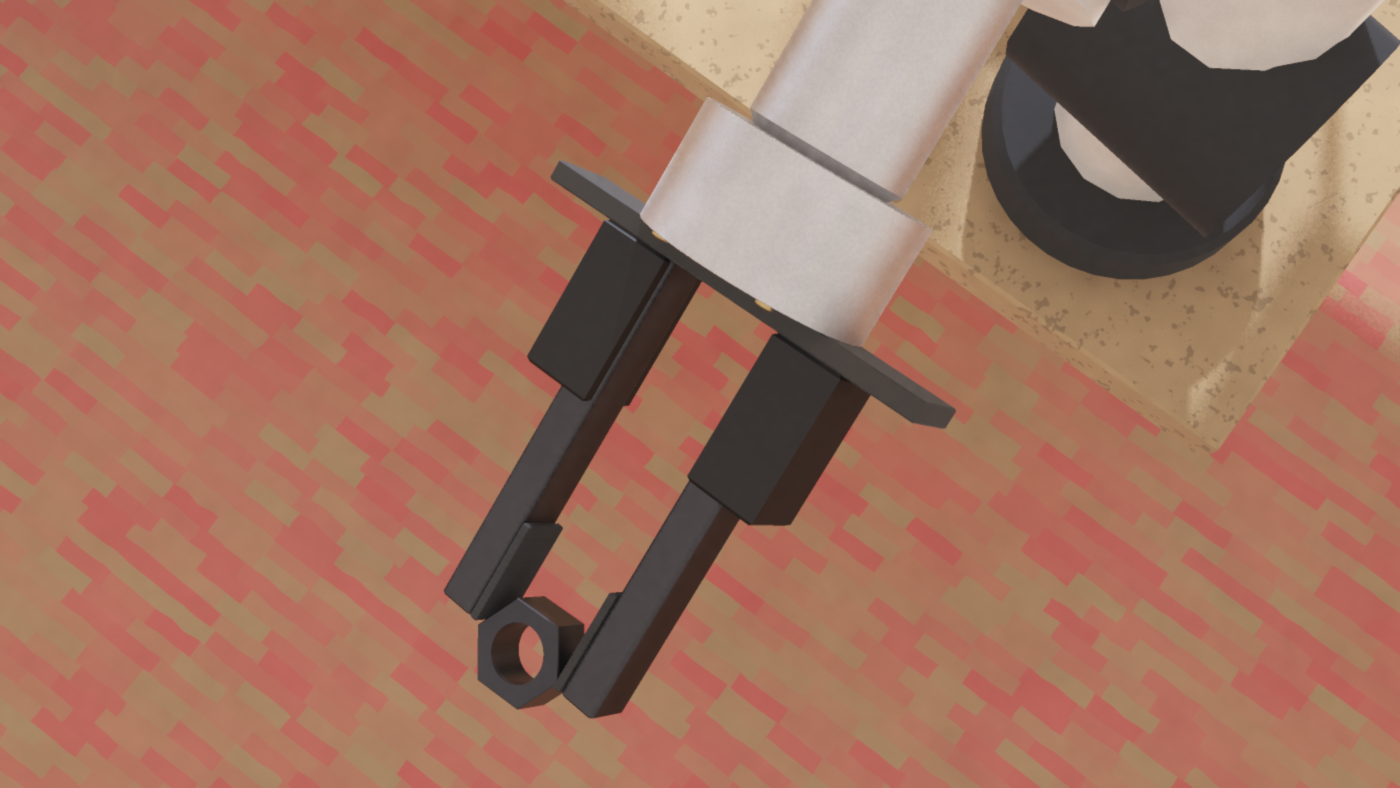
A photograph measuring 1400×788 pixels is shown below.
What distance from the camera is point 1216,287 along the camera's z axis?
2.498ft

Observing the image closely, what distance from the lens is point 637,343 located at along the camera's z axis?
0.421 metres

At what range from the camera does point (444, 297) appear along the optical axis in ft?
5.119

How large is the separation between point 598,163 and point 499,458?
308 millimetres

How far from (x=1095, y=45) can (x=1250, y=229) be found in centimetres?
18.5

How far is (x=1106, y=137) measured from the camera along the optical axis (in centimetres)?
66.0

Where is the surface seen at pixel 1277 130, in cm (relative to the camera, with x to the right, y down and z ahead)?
(21.8, -10.0, 60.6)

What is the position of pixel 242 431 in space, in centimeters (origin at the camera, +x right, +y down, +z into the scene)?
(-43.9, 3.6, 153.7)

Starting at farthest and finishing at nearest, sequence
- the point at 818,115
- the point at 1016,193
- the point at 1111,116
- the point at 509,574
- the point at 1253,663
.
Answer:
the point at 1253,663 → the point at 1016,193 → the point at 1111,116 → the point at 509,574 → the point at 818,115

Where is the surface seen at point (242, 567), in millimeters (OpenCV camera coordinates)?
(-432, 164, 1514)

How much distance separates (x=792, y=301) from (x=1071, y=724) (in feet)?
3.928

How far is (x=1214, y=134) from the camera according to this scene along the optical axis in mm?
617

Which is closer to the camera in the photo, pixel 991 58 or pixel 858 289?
pixel 858 289

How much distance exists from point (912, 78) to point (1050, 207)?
36.8 cm

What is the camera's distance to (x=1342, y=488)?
5.003 feet

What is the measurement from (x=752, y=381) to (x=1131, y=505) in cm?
119.9

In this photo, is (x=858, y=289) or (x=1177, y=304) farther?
(x=1177, y=304)

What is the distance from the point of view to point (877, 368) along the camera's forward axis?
385mm

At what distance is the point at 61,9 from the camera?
1.614 meters

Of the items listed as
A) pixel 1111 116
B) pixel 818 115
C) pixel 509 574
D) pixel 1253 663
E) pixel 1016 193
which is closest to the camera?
pixel 818 115

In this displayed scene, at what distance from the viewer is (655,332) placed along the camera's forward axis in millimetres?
426

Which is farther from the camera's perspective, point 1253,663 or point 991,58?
point 1253,663

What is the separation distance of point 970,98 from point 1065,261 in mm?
94
